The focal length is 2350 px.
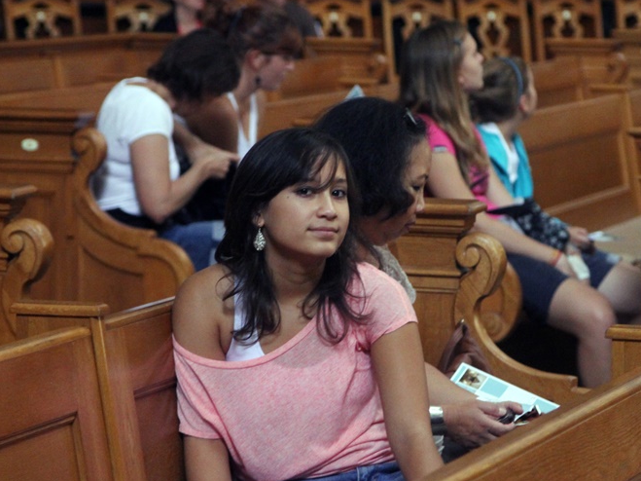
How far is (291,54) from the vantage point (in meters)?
7.25

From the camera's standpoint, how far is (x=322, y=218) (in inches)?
134

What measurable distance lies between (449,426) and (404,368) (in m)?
0.44

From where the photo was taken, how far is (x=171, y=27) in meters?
12.1

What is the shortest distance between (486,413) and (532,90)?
307cm

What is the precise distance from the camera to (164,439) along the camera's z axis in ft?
12.0

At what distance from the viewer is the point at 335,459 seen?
3493mm

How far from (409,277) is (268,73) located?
101 inches

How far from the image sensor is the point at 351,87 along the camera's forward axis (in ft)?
30.6

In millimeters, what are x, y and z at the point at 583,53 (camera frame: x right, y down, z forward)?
(1316, -939, 11754)

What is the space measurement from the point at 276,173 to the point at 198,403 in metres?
0.39

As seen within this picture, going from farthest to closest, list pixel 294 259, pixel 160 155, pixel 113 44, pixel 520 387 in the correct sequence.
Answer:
pixel 113 44, pixel 160 155, pixel 520 387, pixel 294 259

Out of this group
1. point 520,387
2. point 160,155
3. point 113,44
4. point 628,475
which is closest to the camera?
point 628,475

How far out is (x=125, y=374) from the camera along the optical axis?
3.52 meters

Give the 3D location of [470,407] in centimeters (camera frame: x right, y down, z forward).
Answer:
(24, 27, 378)

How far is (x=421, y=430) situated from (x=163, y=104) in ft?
10.2

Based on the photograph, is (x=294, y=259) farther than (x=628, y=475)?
Yes

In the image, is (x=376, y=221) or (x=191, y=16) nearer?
(x=376, y=221)

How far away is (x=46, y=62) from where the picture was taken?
10557mm

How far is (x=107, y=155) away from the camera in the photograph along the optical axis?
642 centimetres

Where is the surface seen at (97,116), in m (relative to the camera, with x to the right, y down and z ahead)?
(-0.71, -0.40, 7.55)

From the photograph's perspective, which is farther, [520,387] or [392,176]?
[520,387]

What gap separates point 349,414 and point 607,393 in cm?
71
